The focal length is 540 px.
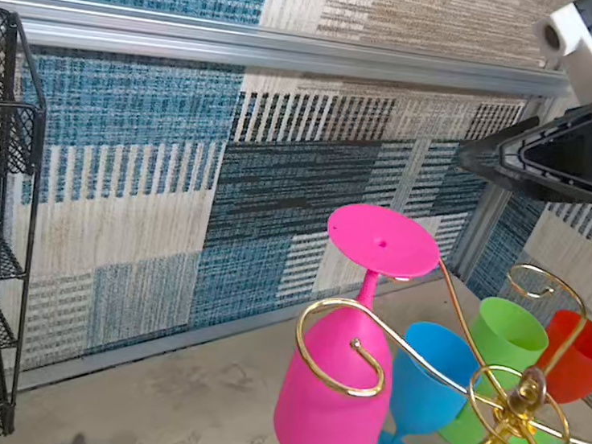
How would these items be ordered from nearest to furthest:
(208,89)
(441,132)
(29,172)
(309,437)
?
(29,172) < (309,437) < (208,89) < (441,132)

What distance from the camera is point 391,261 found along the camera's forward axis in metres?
0.338

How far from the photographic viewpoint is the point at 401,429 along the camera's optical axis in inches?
23.35

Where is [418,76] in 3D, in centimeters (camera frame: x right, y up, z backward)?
(14.6, 16.4, -62.4)

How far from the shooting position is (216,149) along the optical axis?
61.3cm

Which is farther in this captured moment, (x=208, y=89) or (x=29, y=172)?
(x=208, y=89)

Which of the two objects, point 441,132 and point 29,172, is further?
point 441,132

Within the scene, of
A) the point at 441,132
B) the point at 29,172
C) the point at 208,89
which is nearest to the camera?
the point at 29,172

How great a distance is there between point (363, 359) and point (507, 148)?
0.554 feet

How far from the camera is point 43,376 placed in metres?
0.633

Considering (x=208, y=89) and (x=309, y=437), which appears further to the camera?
(x=208, y=89)

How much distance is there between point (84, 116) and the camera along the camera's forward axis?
510 mm

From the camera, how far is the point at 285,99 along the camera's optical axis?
62.3 centimetres

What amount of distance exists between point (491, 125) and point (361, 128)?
0.284m

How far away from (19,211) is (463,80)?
1.725 feet

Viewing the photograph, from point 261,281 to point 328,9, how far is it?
14.71 inches

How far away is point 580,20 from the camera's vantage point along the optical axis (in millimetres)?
374

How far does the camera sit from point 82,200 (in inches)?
22.10

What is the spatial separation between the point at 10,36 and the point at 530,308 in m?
0.902

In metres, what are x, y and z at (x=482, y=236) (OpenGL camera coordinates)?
(0.355, -0.022, -1.022)

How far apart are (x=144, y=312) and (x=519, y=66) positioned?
0.645m

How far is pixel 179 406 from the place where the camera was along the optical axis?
63.4cm

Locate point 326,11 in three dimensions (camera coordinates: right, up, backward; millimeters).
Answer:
(33, 218, -574)
